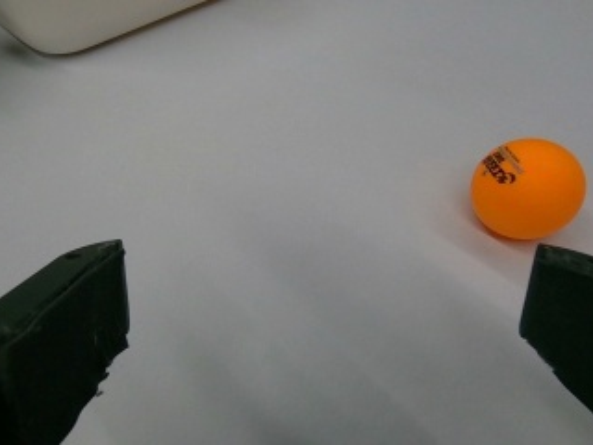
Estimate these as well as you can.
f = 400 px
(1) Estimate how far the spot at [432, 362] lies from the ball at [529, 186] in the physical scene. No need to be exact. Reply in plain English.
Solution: Best guess: 7 centimeters.
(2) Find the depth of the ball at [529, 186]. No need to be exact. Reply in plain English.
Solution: The depth is 15 centimeters.
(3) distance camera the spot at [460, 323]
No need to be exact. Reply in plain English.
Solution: That's 15 centimeters.
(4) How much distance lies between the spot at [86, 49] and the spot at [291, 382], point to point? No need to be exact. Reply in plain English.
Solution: ~29 centimeters
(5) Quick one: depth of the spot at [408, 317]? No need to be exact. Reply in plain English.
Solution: It's 15 centimeters away.
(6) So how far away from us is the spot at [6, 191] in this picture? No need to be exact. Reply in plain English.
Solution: 20 centimeters, roughly.
